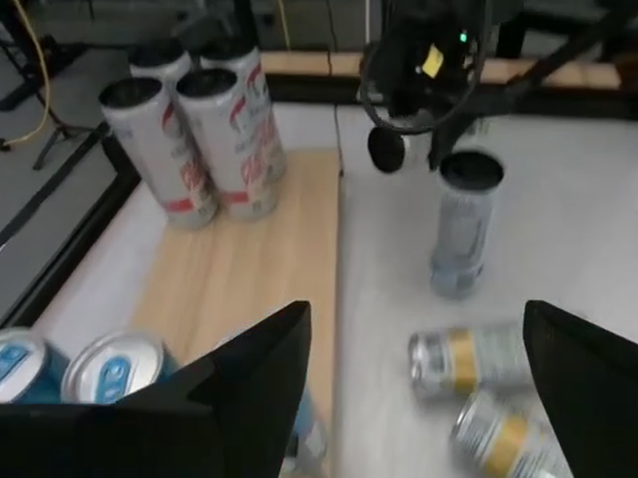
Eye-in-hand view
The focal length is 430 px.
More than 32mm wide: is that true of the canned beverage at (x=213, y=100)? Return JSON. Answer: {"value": true}
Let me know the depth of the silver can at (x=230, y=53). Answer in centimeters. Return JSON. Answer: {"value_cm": 41.2}
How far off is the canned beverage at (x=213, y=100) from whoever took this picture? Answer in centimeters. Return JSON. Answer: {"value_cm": 36.4}
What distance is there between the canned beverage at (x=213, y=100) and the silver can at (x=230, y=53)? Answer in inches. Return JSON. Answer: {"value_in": 3.0}
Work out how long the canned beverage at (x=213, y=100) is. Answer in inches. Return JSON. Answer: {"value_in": 6.2}
